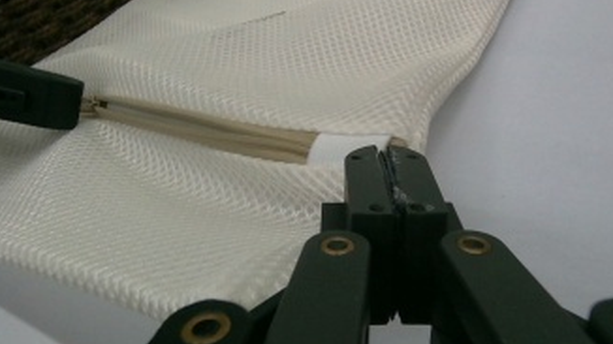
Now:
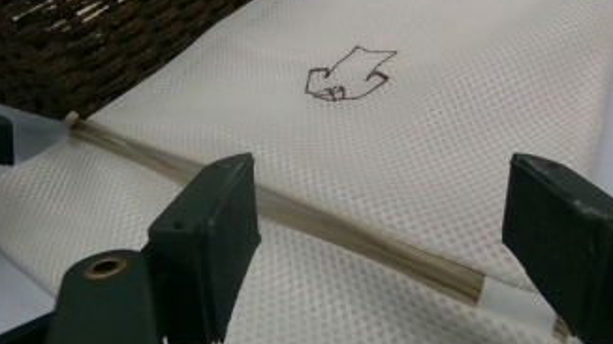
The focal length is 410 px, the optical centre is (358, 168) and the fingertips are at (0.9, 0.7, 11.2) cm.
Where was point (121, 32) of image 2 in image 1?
[11, 6]
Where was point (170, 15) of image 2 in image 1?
out of view
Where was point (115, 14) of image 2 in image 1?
out of view
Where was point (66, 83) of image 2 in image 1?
out of view
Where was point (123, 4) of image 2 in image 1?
out of view
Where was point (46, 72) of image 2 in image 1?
out of view
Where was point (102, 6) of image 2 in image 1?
out of view
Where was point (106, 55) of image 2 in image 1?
out of view
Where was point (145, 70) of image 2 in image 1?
[44, 48]
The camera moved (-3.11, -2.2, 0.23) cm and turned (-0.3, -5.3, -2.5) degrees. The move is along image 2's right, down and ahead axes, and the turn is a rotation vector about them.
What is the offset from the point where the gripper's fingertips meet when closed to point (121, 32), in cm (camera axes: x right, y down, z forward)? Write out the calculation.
Match in image 1: (11, 6)
Lens distortion: small
With the camera's turn undone = (11, 6) rotated by (0.3, 5.3, 2.5) degrees = (78, 1)
Parallax in x = 78 - 121 = -43 px
Pixels from centre = 78 - 358 = -280 px
Depth = (focal length · move right - pixels from centre · move ahead) / parallax = (410 · (-3.11) - (-280) · 0.23) / (-43) = (-1275.1 - (-64.4)) / (-43) = -1210.7 / (-43) = 28.2 cm
Right of the camera ≈ -16.5 cm
Down from the camera ≈ -9.4 cm
Offset = (right, down, depth) - fingertips = (-16.5, -9.4, 28.2) - (0.9, 0.7, 11.2) = (-17.4, -10.1, 17.0) cm
Is that point where the fingertips would close? no
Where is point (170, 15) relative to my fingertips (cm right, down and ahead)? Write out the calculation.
Match in image 1: out of view, so can't triangulate
Estimated depth ≈ 30.2 cm
Right of the camera ≈ -14.0 cm
Down from the camera ≈ -11.4 cm
Offset = (right, down, depth) - fingertips = (-14.0, -11.4, 30.2) - (0.9, 0.7, 11.2) = (-14.9, -12.1, 19.0) cm
Is that point where the fingertips would close? no
